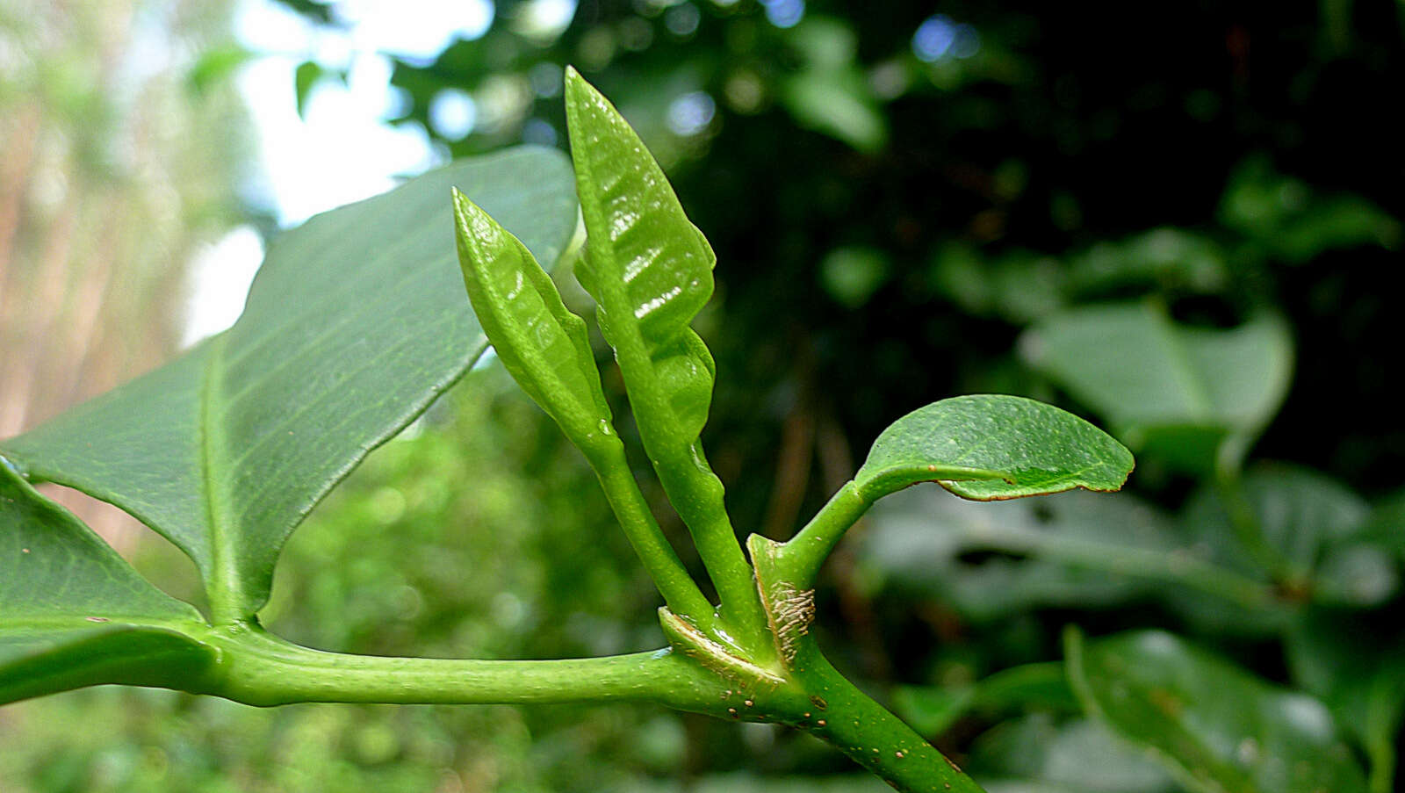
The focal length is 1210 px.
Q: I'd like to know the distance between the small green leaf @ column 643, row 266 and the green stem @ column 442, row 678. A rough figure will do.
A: Approximately 0.04 metres
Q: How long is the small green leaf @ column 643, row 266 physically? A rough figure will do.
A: Approximately 0.04 metres
